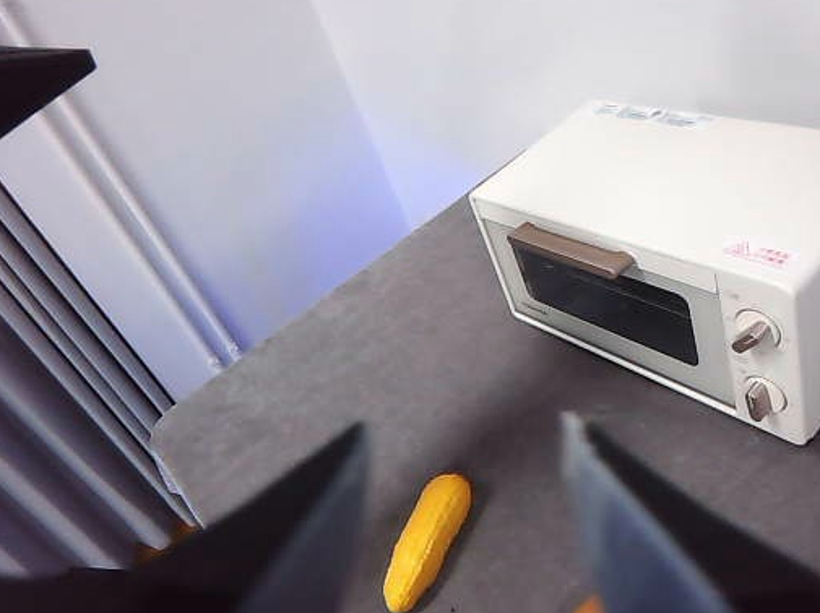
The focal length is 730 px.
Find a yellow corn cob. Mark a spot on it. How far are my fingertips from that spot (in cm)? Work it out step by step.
Where the fingertips would meet: pixel (475, 438), depth ≈ 13.4 cm
Yellow corn cob: pixel (442, 506), depth ≈ 67.0 cm
Forward = object depth − fingertip depth = 67.0 − 13.4 = 53.6 cm
Right of the fingertips ≈ -3.0 cm
Down from the fingertips ≈ 16.6 cm
Straight-line distance = √(forward² + right² + down²) = √(53.6² + (-3.0)² + 16.6²) = 56.2 cm
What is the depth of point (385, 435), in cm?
81.6
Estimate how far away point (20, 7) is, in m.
1.23
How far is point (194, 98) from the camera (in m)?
1.44
